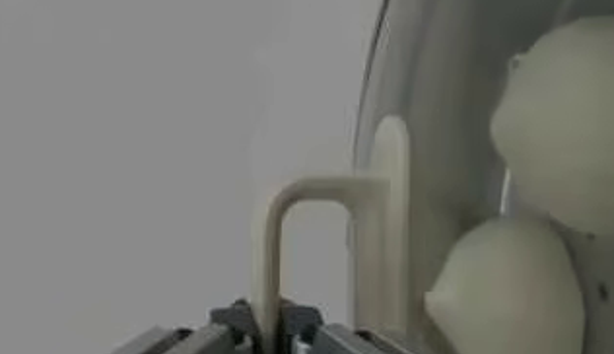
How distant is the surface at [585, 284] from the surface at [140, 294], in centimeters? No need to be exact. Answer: 35 cm.
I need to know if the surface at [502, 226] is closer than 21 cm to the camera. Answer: No.
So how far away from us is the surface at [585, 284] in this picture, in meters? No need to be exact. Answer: 0.28 m.
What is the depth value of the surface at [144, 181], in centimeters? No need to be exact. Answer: 51 cm.
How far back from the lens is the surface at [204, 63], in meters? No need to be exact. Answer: 0.51 m.
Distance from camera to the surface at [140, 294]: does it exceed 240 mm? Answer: Yes.
